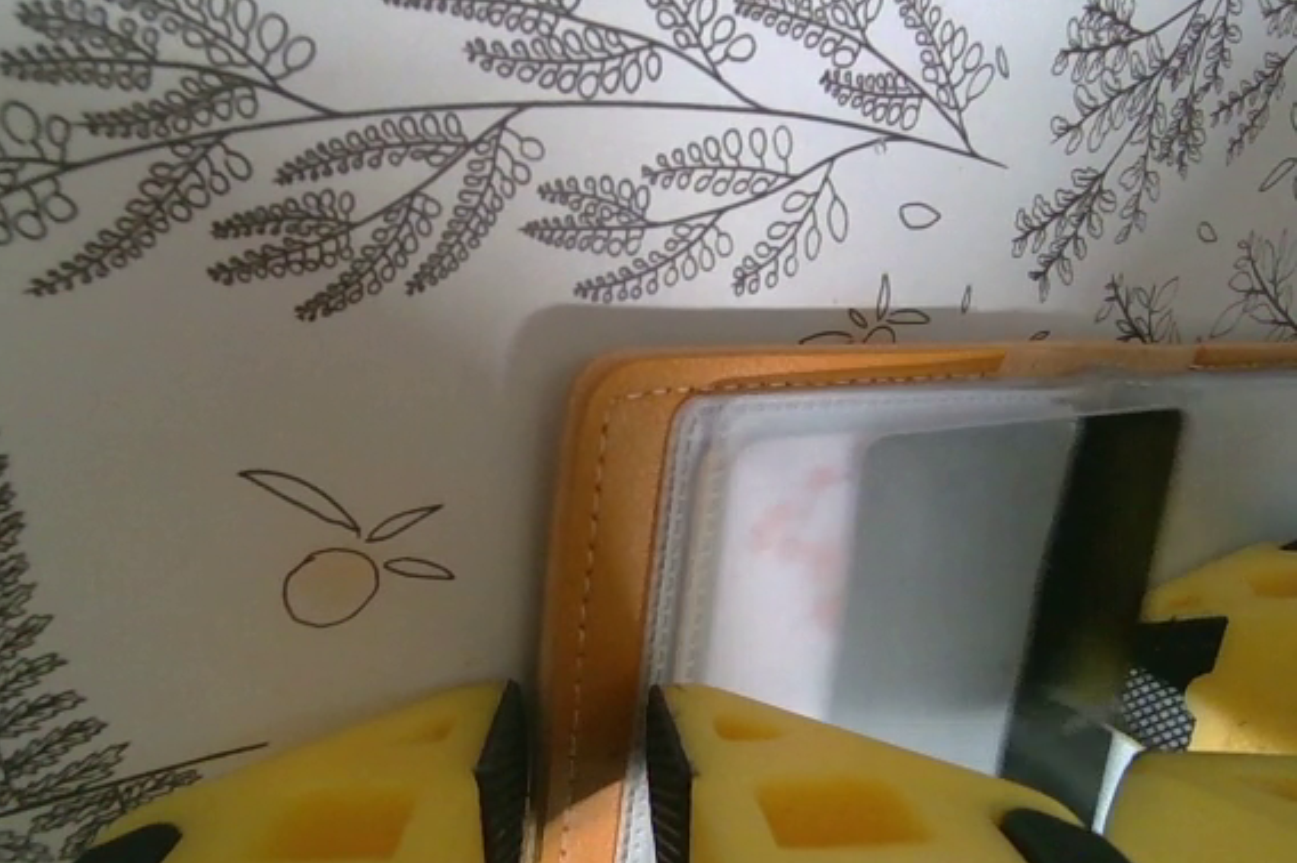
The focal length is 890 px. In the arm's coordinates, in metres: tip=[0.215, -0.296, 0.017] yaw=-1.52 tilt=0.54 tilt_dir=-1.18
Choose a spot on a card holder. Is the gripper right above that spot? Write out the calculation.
Card holder: pixel (572, 535)
Where the gripper would land: (591, 721)
Offset right in the image: about -0.002 m
Offset up in the image: about 0.022 m
Image right, in the arm's axes = (cos(yaw), sin(yaw)) = (cos(-1.52), sin(-1.52)) = (0.051, -0.999)
Image up, in the arm's axes = (-sin(yaw), cos(yaw)) = (0.999, 0.051)
Move = offset right * image right + offset up * image up = -0.002 * (0.051, -0.999) + 0.022 * (0.999, 0.051) = (0.022, 0.003) m
Goal = tip + move = (0.215, -0.296) + (0.022, 0.003) = (0.237, -0.293) m
Length of the move = sqrt(0.022^2 + 0.003^2) = 0.022 m
Lined up (within 0.02 m)? 0.022 >= 0.02, so no
